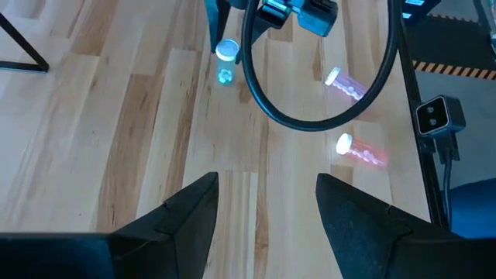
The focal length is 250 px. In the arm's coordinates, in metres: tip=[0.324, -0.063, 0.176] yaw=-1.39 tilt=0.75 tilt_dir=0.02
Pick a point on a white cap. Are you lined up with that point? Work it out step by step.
White cap: pixel (343, 146)
Going straight down, the gripper lands at: (235, 221)
Error right in the picture ≈ 0.139 m
Error up in the picture ≈ 0.094 m
Picture right, in the arm's axes = (cos(yaw), sin(yaw)) = (cos(-1.39), sin(-1.39)) = (0.180, -0.984)
Picture up, in the arm's axes = (-sin(yaw), cos(yaw)) = (0.984, 0.180)
Move = error right * picture right + error up * picture up = 0.139 * (0.180, -0.984) + 0.094 * (0.984, 0.180) = (0.118, -0.120) m
New position = tip + move = (0.324, -0.063) + (0.118, -0.120) = (0.442, -0.183) m
Length of the move = sqrt(0.118^2 + (-0.120)^2) = 0.168 m
Lined up (within 0.02 m)? 0.168 >= 0.02, so no
